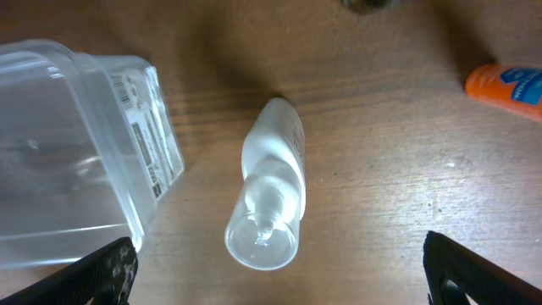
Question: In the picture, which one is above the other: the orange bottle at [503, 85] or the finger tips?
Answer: The orange bottle at [503, 85].

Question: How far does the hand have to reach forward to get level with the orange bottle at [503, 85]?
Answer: 3.9 inches.

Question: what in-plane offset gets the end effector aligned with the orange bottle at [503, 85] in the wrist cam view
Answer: Right 5.7 inches / up 1.5 inches.

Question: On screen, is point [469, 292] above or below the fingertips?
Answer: Below.

